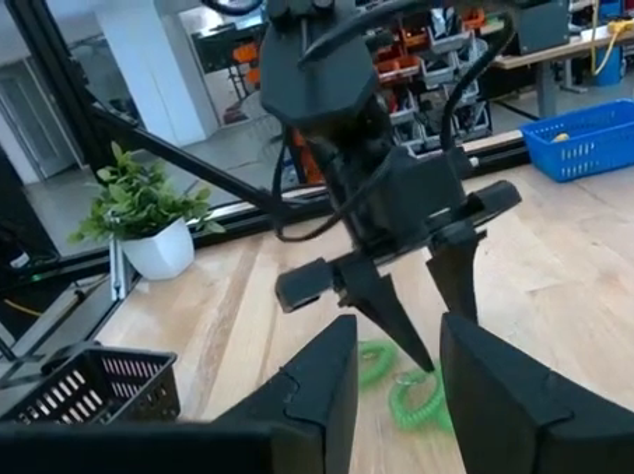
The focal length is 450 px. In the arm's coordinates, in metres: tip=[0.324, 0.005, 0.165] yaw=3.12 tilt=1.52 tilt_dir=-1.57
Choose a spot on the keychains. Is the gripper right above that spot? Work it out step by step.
Keychains: at (403, 385)
Where the gripper would land: below the image
Error right in the image ≈ -0.018 m
Error up in the image ≈ 0.173 m
Image right, in the arm's axes = (cos(yaw), sin(yaw)) = (cos(3.12), sin(3.12)) = (-1.000, 0.022)
Image up, in the arm's axes = (-sin(yaw), cos(yaw)) = (-0.022, -1.000)
Move = error right × image right + error up × image up = -0.018 × (-1.000, 0.022) + 0.173 × (-0.022, -1.000) = (0.014, -0.173) m
Goal = tip + move = (0.324, 0.005) + (0.014, -0.173) = (0.338, -0.168) m
Distance to move = √(0.014² + (-0.173)²) = 0.174 m
Lined up (within 0.02 m)? 0.174 ≥ 0.02, so no
